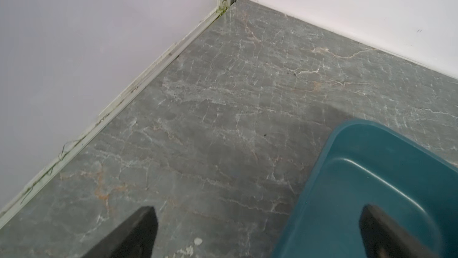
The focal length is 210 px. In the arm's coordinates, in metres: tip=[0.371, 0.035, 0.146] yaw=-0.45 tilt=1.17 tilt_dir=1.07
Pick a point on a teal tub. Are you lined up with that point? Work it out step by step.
Teal tub: at (403, 191)
Where the gripper would land if lowered vertically: (234, 255)
Gap right in the image ≈ 0.193 m
Gap up in the image ≈ 0.056 m
Image right, in the arm's axes = (cos(yaw), sin(yaw)) = (cos(-0.45), sin(-0.45)) = (0.900, -0.435)
Image up, in the arm's axes = (-sin(yaw), cos(yaw)) = (0.435, 0.900)
Move = gap right × image right + gap up × image up = 0.193 × (0.900, -0.435) + 0.056 × (0.435, 0.900) = (0.198, -0.034) m
Target = tip + move = (0.371, 0.035) + (0.198, -0.034) = (0.569, 0.001) m
Length of the move = √(0.198² + (-0.034)²) = 0.201 m
Lined up (within 0.02 m)? 0.201 ≥ 0.02, so no
